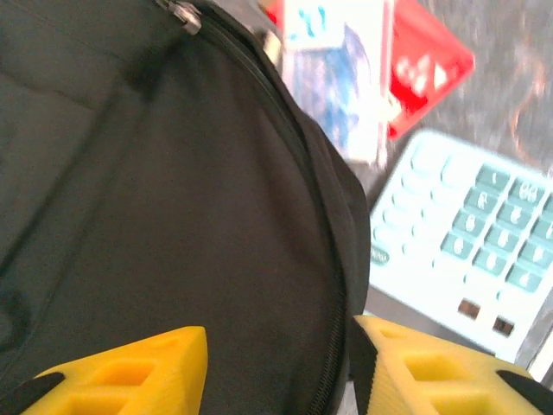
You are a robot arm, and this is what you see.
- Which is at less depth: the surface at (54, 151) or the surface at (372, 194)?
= surface at (54, 151)
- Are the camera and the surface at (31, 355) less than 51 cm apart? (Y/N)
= Y.
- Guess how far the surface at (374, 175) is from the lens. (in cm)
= 26.0
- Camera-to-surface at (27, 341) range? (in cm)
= 21.6
